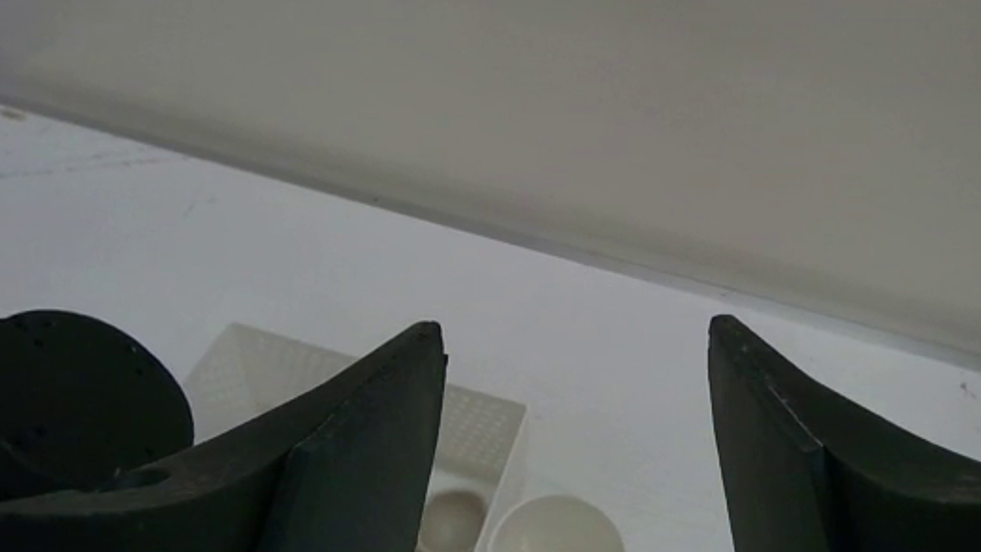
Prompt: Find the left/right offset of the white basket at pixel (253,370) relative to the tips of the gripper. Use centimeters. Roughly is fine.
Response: left by 22

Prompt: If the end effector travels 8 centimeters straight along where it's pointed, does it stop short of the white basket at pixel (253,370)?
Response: Yep.

